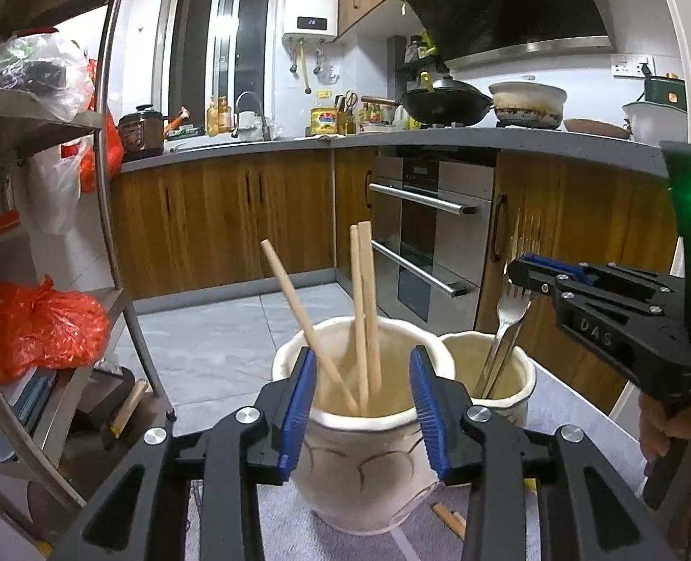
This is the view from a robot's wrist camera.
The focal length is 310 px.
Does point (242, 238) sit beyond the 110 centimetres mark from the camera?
Yes
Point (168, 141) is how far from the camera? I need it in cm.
I'd estimate 164.8 centimetres.
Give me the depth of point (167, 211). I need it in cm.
Point (167, 211) sits about 130.6 centimetres away.
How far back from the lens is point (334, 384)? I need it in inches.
Its depth is about 6.5 inches.
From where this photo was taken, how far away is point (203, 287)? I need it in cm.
Close to 151.2 centimetres.
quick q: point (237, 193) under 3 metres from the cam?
Yes
